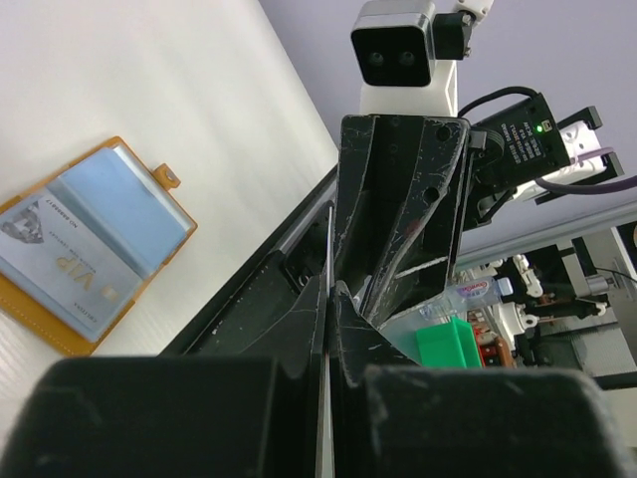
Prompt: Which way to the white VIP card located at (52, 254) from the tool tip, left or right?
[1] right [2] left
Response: 2

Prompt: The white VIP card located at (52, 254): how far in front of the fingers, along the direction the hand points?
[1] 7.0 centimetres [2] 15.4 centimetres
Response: 1

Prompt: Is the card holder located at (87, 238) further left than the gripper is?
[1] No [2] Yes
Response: 2

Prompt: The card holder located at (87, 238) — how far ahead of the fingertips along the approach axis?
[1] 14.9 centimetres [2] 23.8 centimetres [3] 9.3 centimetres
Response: 3

